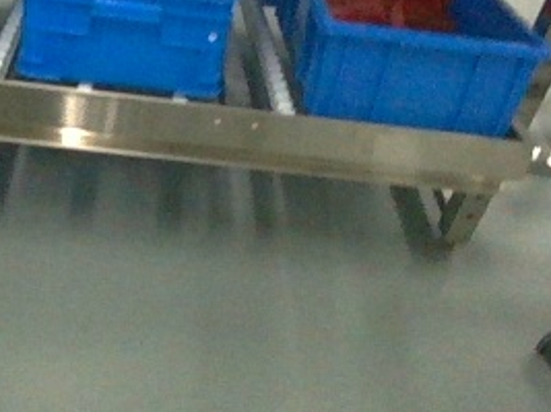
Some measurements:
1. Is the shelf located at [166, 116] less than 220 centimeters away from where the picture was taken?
yes
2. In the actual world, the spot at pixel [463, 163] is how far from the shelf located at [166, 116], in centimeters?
It's about 47 centimeters.
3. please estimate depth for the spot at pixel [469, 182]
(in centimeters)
The camera is 139 centimeters from the spot at pixel [469, 182].
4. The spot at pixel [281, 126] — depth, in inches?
50 inches, roughly.
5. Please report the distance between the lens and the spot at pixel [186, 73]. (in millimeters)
1266 millimeters or so.
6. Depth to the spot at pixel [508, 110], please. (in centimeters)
Roughly 134 centimeters from the viewpoint.
